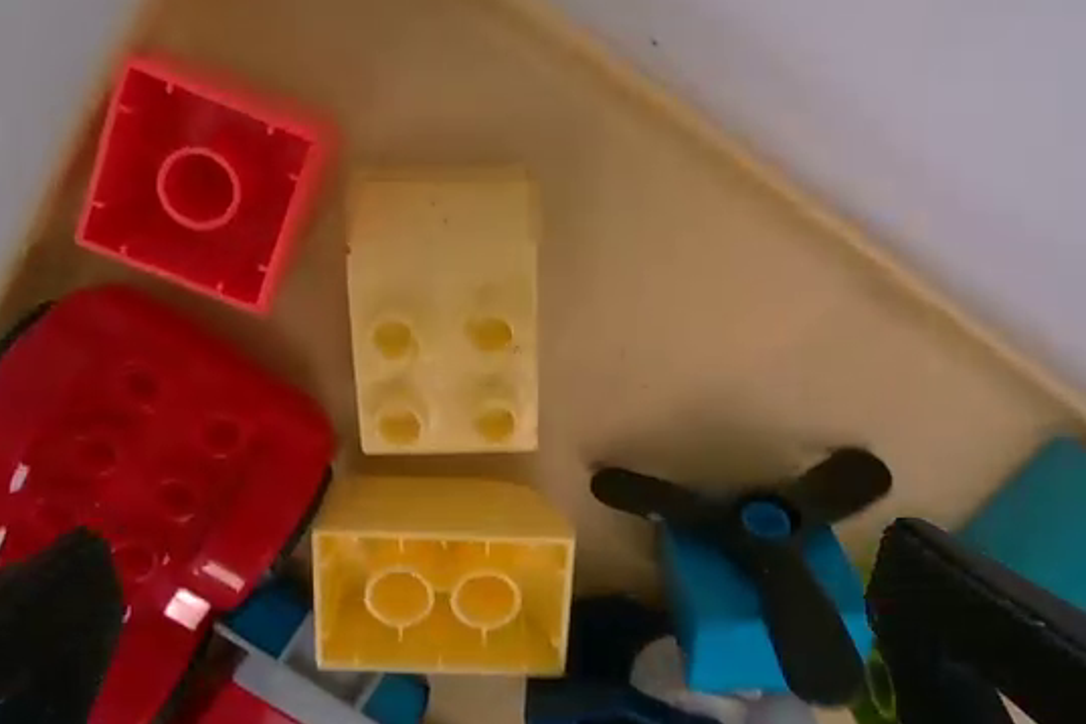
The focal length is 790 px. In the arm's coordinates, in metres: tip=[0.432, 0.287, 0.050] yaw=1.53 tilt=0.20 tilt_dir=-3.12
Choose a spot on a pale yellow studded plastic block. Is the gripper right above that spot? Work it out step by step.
Pale yellow studded plastic block: pixel (443, 306)
Spot straight below the gripper: (498, 410)
Offset right in the image ≈ -0.010 m
Offset up in the image ≈ 0.019 m
Image right, in the arm's axes = (cos(yaw), sin(yaw)) = (cos(1.53), sin(1.53)) = (0.041, 0.999)
Image up, in the arm's axes = (-sin(yaw), cos(yaw)) = (-0.999, 0.041)
Move = offset right * image right + offset up * image up = -0.010 * (0.041, 0.999) + 0.019 * (-0.999, 0.041) = (-0.019, -0.009) m
Goal = tip + move = (0.432, 0.287) + (-0.019, -0.009) = (0.413, 0.278) m
Distance to move = sqrt((-0.019)^2 + (-0.009)^2) = 0.021 m
Lined up (within 0.02 m)? 0.021 >= 0.02, so no
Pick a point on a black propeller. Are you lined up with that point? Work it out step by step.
Black propeller: pixel (799, 609)
Spot straight below the gripper: (498, 410)
Offset right in the image ≈ 0.051 m
Offset up in the image ≈ -0.031 m
Image right, in the arm's axes = (cos(yaw), sin(yaw)) = (cos(1.53), sin(1.53)) = (0.041, 0.999)
Image up, in the arm's axes = (-sin(yaw), cos(yaw)) = (-0.999, 0.041)
Move = offset right * image right + offset up * image up = 0.051 * (0.041, 0.999) + (-0.031) * (-0.999, 0.041) = (0.033, 0.050) m
Goal = tip + move = (0.432, 0.287) + (0.033, 0.050) = (0.465, 0.337) m
Distance to move = sqrt(0.033^2 + 0.050^2) = 0.060 m
Lined up (within 0.02 m)? 0.060 >= 0.02, so no
